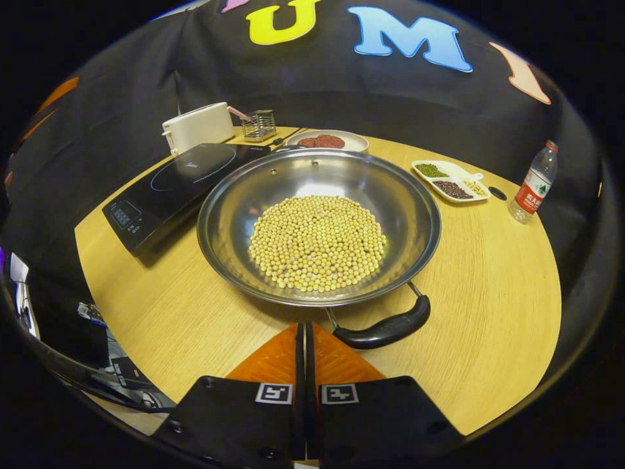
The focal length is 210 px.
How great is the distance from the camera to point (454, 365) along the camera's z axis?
0.135 m

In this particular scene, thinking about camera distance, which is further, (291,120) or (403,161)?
(291,120)

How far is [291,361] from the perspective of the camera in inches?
3.63

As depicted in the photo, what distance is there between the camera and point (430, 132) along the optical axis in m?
0.500

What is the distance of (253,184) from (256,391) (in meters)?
0.274

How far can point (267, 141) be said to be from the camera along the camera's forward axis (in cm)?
57.2

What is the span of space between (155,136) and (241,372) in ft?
4.118

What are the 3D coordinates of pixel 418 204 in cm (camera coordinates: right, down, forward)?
(12.6, -4.0, 22.3)

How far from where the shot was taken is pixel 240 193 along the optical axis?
0.264 metres

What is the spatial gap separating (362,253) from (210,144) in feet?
1.619

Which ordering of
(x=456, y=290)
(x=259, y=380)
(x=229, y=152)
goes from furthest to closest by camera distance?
(x=229, y=152) > (x=456, y=290) > (x=259, y=380)

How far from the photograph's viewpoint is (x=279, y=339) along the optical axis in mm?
116

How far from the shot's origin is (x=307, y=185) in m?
0.308

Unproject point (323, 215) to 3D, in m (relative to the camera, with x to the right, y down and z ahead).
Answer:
(0.014, -0.028, 0.277)

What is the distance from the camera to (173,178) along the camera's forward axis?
0.325m

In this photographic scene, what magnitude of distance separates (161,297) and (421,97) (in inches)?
31.22

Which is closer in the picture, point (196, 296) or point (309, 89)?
point (196, 296)

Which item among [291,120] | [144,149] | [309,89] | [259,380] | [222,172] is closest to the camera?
[259,380]

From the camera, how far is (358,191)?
29.5 centimetres

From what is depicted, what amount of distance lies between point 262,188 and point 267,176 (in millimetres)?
21

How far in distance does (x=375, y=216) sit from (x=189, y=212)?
0.885 ft

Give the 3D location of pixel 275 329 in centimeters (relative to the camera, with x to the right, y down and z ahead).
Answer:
(-3.6, 10.6, 18.2)
